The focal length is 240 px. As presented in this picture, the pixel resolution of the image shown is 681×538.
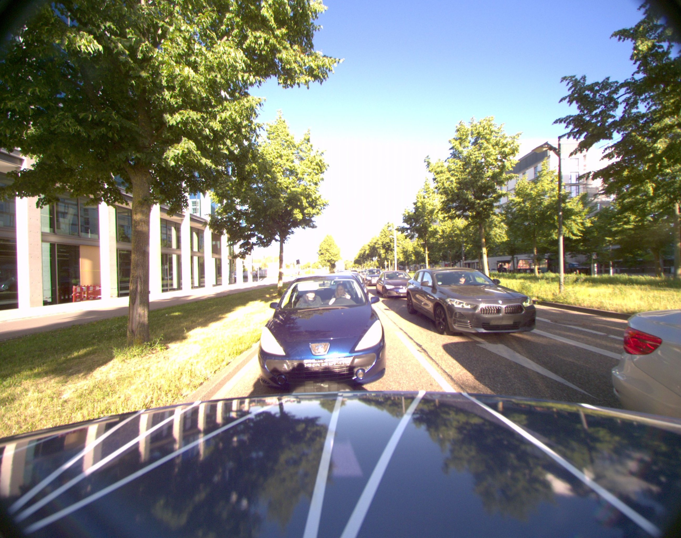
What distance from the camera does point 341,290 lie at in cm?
450

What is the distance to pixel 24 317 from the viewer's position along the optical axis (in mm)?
9403

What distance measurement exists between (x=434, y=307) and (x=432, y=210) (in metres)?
19.2

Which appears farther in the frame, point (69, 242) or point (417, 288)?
point (69, 242)

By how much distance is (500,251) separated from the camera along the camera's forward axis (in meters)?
45.2

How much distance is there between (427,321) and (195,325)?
285 inches

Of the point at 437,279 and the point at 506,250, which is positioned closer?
the point at 437,279

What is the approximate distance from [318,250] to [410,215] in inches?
1247

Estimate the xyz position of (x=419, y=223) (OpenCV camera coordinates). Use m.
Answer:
(8.24, -5.13, 25.46)

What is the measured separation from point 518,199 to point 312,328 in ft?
96.0

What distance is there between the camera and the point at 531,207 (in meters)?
22.7

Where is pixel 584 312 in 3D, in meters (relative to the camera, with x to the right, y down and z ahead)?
(7.44, 1.25, 7.32)

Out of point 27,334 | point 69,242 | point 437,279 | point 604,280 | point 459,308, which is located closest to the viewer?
point 459,308

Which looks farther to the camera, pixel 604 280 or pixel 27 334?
pixel 604 280

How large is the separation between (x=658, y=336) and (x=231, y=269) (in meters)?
38.4

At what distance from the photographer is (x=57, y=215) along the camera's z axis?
45.5 ft

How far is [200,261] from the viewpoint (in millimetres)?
30061

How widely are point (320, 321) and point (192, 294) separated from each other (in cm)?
1860

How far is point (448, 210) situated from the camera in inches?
607

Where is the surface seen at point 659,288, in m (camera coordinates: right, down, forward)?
(17.12, 0.93, 12.89)

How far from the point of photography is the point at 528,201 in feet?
77.6

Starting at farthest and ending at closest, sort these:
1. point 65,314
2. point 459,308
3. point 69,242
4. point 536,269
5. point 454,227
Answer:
point 454,227
point 536,269
point 69,242
point 65,314
point 459,308

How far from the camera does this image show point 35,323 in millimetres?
8365
